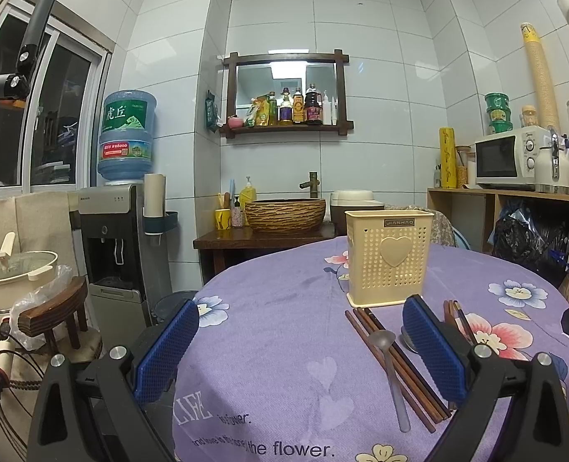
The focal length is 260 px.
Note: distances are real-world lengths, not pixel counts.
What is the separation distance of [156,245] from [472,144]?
1.662 metres

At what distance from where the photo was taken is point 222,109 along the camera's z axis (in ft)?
4.530

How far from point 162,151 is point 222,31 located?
0.924 meters

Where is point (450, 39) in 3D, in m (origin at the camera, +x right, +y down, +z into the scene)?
(1.058, -1.257, 1.029)

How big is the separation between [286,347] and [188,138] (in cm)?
102.8

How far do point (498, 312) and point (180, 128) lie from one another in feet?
4.152

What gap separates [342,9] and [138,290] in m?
2.061

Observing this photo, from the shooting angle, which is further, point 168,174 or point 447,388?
point 168,174

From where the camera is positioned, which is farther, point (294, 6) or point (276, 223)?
point (294, 6)

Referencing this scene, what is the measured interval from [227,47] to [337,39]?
72.3 centimetres

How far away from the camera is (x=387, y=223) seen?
1.194 ft

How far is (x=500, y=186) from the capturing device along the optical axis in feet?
2.794

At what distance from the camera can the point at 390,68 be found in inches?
51.37

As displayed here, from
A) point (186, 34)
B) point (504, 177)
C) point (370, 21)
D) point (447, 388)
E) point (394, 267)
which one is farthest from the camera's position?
point (370, 21)

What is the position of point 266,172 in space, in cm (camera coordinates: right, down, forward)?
(-10.4, -34.0, 144.8)

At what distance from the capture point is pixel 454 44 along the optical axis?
1011mm

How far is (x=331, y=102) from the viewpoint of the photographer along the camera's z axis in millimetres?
1323

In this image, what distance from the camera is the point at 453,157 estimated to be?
1.170 m

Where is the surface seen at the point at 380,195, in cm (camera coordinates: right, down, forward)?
(57.1, -21.1, 144.2)

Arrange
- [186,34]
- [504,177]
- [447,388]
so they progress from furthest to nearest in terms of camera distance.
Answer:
[186,34]
[504,177]
[447,388]

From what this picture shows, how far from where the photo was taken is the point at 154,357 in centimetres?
7.0

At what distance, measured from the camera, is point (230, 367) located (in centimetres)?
25.8

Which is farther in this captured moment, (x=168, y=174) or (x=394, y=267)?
(x=168, y=174)
